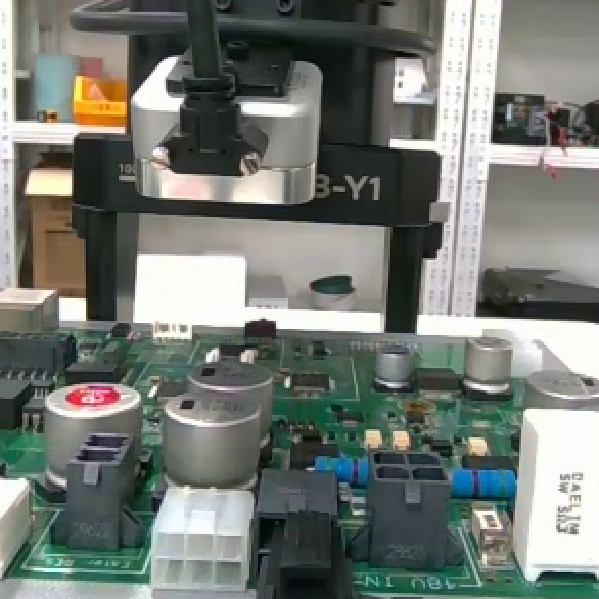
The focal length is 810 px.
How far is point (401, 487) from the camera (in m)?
0.141
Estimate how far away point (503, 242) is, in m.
2.878
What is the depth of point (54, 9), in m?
2.732
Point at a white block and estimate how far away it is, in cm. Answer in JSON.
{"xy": [567, 503], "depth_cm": 14.0}
